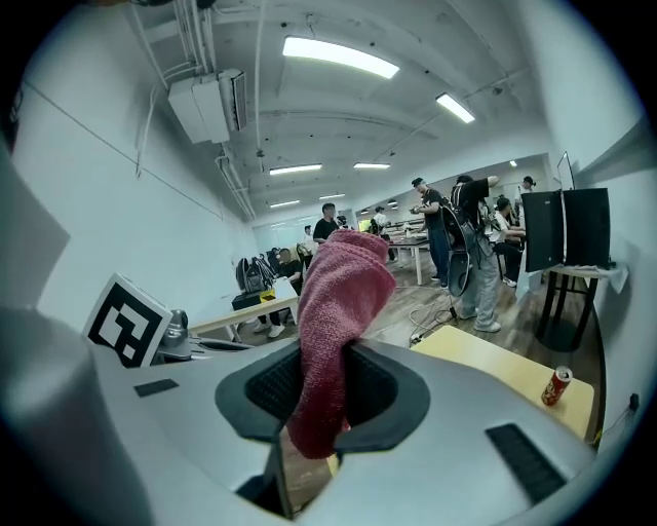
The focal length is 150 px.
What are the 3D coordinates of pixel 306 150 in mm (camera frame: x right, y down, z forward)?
(-529, -2949, 3675)

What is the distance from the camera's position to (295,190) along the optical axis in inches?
210.20

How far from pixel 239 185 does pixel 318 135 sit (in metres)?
2.189

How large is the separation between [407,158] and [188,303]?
20.640 feet

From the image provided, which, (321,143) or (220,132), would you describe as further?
(321,143)

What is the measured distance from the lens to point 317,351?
0.080m

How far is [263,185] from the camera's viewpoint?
5143mm

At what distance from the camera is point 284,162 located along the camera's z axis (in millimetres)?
4088

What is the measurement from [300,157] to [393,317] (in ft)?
15.019

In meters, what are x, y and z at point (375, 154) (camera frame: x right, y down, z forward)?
(1.602, -3.414, 4.362)

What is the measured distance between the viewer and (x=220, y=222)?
2.910 m

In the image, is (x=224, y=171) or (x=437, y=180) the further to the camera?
(x=437, y=180)

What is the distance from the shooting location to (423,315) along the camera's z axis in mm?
1675

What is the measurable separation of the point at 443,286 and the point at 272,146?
15.205 feet

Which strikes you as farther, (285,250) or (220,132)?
(285,250)

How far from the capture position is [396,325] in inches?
65.89

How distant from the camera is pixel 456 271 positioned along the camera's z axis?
4.453ft

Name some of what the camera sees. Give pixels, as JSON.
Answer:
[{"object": "cloth", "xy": [339, 308]}]
